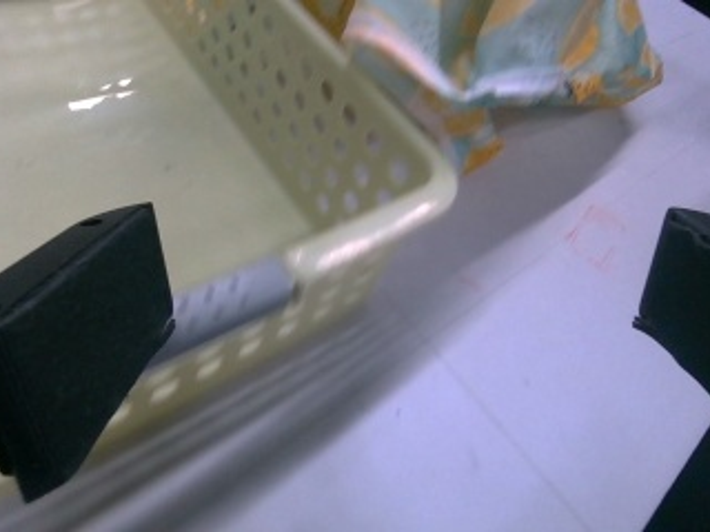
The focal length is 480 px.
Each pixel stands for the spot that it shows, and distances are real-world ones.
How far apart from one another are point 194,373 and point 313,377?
0.05 metres

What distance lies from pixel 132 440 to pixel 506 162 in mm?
245

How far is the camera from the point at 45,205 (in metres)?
0.21

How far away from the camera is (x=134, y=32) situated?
0.28 meters

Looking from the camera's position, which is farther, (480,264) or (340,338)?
(480,264)

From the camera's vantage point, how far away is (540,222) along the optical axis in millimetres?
269

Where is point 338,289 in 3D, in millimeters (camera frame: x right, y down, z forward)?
(-6, 9, 177)

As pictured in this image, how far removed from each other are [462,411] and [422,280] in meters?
0.06

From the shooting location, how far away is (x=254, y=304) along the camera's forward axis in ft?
0.37

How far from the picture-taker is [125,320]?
0.07 meters

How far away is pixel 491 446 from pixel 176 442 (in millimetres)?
118

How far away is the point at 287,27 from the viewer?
0.612 feet

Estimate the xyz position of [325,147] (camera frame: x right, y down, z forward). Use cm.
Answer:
(-1.2, -4.8, 19.5)

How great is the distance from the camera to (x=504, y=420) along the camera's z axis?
0.20 metres

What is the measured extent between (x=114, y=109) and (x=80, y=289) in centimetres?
21.5

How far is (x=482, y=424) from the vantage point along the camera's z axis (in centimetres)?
19.4

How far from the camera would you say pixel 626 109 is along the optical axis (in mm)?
356

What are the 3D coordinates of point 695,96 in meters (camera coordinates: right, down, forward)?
(0.289, -0.144, 0.395)

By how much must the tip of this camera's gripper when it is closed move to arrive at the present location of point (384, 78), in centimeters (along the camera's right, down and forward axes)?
(0.2, -6.1, 5.9)

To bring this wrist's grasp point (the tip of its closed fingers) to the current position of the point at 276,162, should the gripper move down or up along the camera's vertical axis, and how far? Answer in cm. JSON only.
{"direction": "up", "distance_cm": 4.5}

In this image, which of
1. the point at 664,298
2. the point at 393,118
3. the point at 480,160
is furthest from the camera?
the point at 480,160

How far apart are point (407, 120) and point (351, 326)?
9.1 cm

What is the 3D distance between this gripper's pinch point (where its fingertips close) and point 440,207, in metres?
0.04

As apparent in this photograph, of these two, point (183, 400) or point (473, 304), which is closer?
point (183, 400)

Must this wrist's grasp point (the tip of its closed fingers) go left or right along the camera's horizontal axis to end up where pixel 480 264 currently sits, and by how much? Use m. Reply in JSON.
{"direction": "right", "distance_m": 0.055}

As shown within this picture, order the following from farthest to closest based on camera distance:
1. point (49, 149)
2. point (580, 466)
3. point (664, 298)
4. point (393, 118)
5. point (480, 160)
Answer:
point (480, 160) → point (49, 149) → point (580, 466) → point (393, 118) → point (664, 298)

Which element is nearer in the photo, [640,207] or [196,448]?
[196,448]
